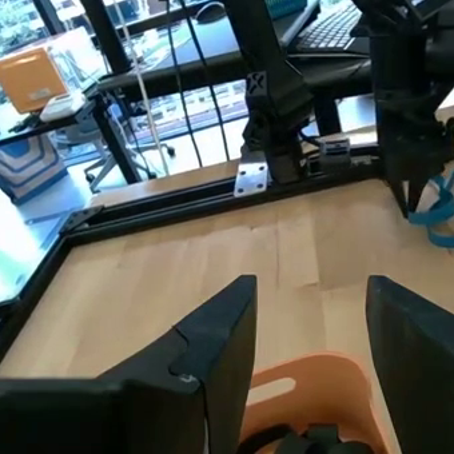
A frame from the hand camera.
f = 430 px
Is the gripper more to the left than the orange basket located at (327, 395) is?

Yep.

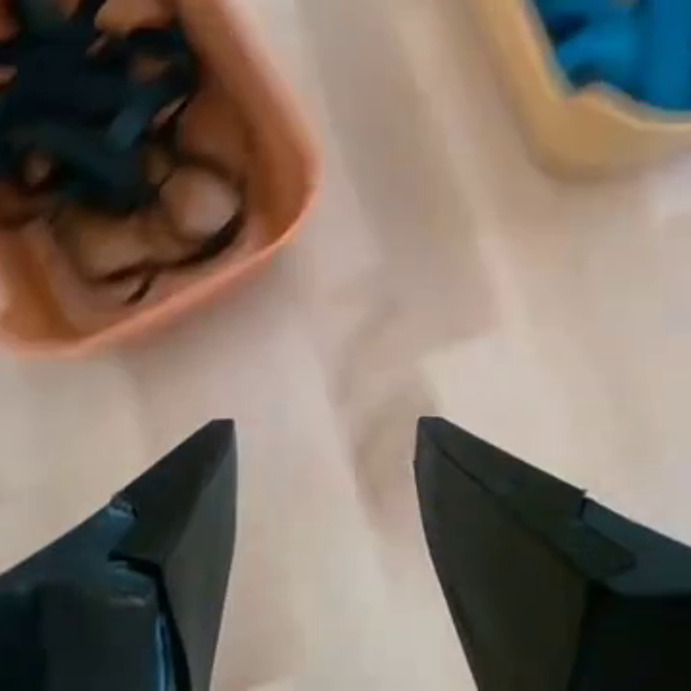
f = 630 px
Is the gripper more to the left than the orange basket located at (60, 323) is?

Nope.

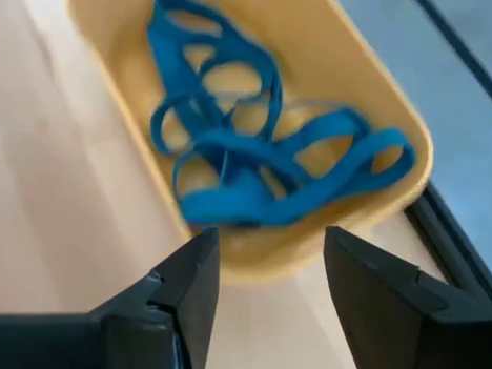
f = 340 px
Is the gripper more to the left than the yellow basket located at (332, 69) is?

Yep.

